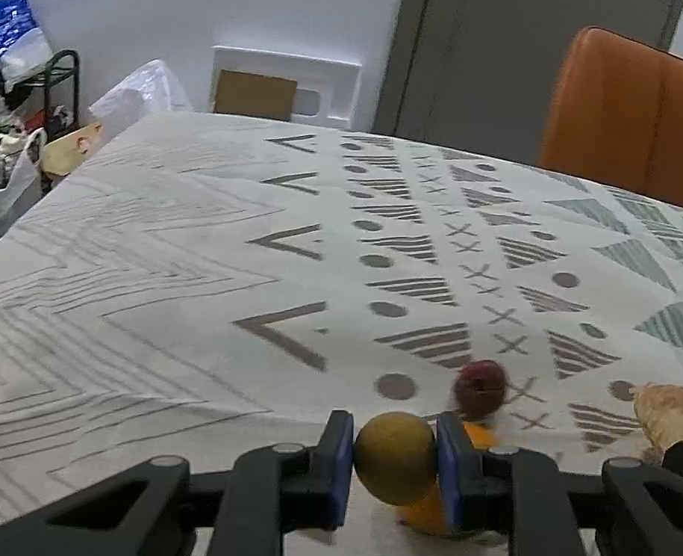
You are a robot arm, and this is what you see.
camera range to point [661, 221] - 48.2 centimeters
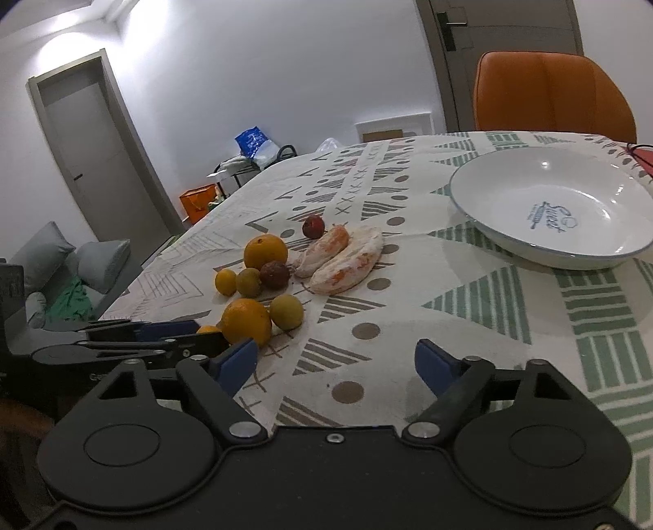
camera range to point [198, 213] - 246.0 centimeters
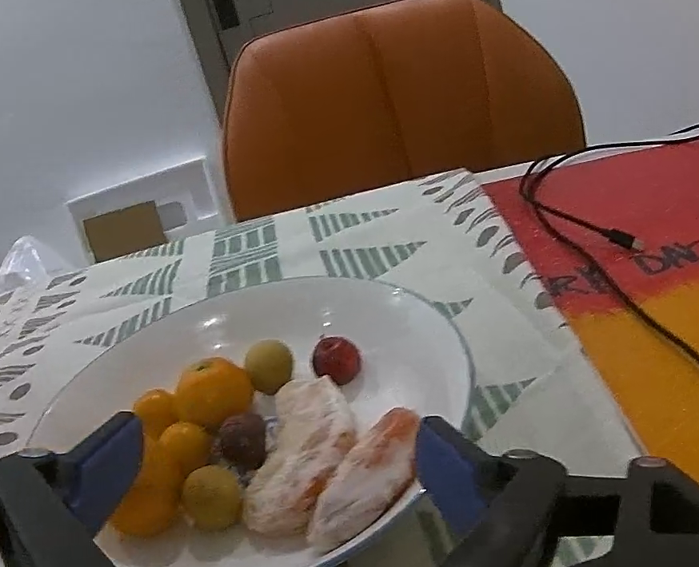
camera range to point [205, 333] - 32.8 centimeters
